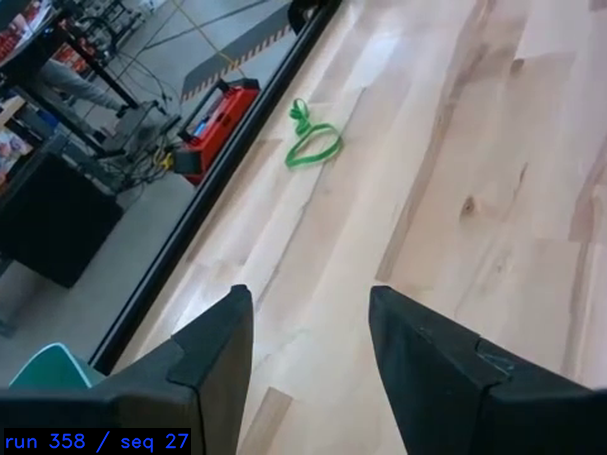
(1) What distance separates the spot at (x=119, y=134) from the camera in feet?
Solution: 10.1
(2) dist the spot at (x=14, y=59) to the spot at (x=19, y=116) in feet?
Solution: 1.1
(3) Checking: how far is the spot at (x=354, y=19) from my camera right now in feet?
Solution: 1.8
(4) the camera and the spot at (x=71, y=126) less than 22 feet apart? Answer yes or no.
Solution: yes
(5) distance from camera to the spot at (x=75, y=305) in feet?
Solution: 7.2
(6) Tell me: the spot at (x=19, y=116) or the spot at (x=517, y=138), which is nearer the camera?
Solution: spot at (x=517, y=138)
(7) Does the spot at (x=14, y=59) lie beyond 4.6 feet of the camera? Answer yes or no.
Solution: yes
